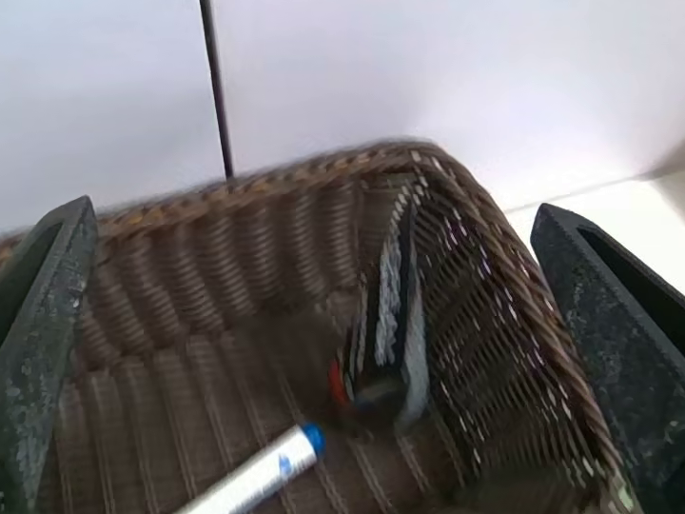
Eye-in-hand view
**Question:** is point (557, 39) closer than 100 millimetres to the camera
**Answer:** nope

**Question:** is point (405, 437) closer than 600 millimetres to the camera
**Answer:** yep

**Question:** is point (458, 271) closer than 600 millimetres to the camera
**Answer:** yep

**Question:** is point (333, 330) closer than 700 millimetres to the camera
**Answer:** yep

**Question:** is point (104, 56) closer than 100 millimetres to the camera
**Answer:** nope

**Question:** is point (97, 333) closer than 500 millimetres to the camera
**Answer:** yep

